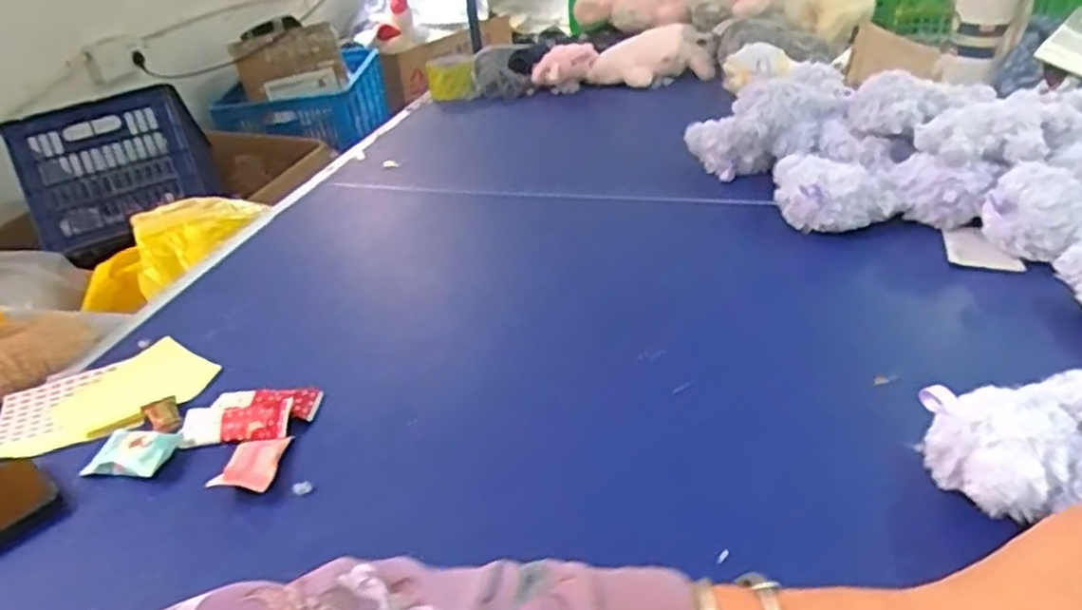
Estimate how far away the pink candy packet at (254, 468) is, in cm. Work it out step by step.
Endpoints: (205, 486), (293, 437)
Actual size ≈ 7.7 cm
Apparent size = √((293 - 205)² + (486 - 437)²) = 101 px
Focal length ≈ 740 px
Distance = focal length × actual size / apparent size = 740 × 7.7 / 101 = 56.4 cm
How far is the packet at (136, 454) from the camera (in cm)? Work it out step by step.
Endpoints: (79, 475), (181, 437)
Actual size ≈ 8.6 cm
Apparent size = √((181 - 79)² + (475 - 437)²) = 109 px
Distance = focal length × actual size / apparent size = 740 × 8.6 / 109 = 58.4 cm
